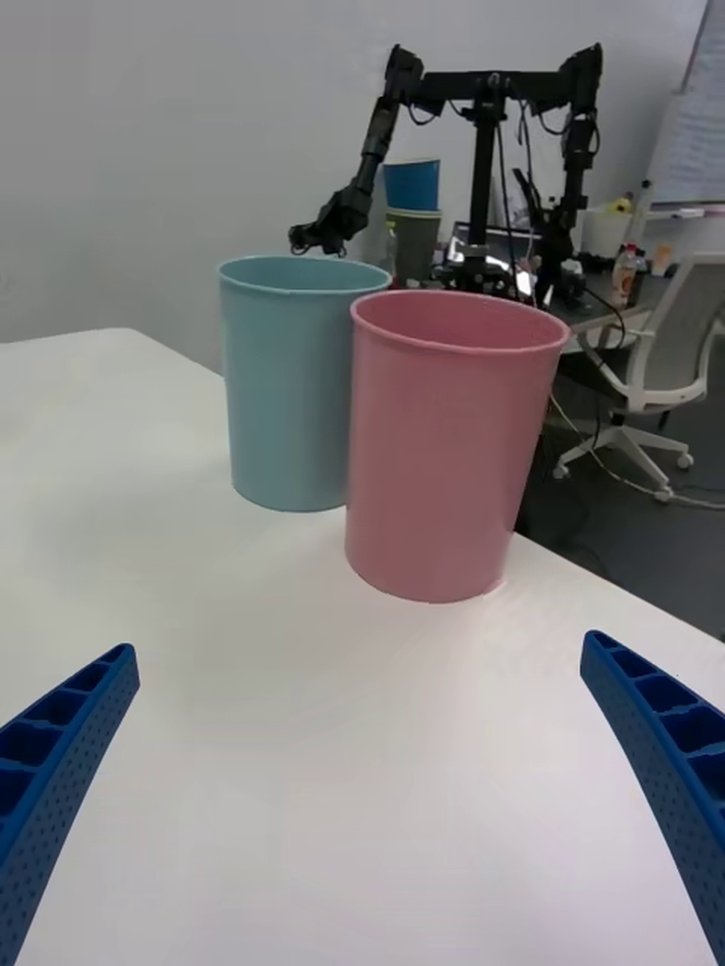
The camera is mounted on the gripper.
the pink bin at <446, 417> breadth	142 mm
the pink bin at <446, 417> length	265 mm
